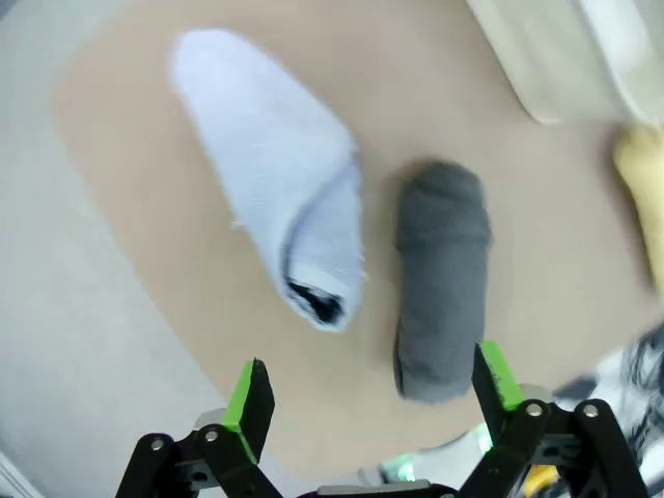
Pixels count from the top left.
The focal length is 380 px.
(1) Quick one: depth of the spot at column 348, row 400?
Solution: 40.4 cm
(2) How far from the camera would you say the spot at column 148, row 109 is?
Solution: 30.3 cm
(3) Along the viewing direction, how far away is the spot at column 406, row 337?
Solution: 31.0 cm
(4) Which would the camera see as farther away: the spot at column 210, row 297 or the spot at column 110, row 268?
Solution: the spot at column 110, row 268
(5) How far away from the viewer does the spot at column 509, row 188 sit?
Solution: 32.0 cm
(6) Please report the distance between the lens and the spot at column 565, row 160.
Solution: 30.7 cm
